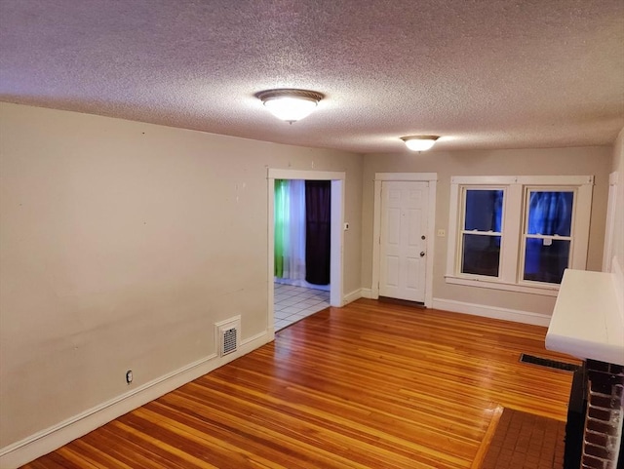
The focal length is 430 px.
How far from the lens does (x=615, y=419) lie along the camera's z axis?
189cm

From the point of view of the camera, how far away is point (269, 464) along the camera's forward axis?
110 inches

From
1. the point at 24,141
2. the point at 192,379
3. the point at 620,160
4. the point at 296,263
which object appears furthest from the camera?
the point at 296,263

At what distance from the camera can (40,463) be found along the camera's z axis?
110 inches

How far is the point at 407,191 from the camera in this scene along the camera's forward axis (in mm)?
6438

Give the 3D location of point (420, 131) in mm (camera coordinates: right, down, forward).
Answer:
(953, -906, 3766)

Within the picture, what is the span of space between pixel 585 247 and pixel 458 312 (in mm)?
1828

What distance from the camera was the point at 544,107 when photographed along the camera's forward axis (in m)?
2.59

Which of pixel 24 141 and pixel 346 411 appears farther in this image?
pixel 346 411

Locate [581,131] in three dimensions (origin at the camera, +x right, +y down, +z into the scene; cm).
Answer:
(229, -88, 365)

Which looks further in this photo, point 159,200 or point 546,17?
point 159,200

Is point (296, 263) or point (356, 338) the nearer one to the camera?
point (356, 338)

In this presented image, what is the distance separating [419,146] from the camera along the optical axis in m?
4.36

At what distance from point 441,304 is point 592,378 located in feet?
14.7

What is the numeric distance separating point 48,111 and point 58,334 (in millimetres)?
1495

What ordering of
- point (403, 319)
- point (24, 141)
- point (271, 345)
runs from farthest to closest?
1. point (403, 319)
2. point (271, 345)
3. point (24, 141)

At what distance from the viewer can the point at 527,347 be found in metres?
4.87

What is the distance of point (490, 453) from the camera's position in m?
2.85

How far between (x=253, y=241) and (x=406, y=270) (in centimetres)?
287

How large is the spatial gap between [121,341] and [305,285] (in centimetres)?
463

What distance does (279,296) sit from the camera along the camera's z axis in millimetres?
7090

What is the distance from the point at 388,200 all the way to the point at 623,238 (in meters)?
4.34

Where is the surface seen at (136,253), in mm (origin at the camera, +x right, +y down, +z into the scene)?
(-1405, 148, 3428)
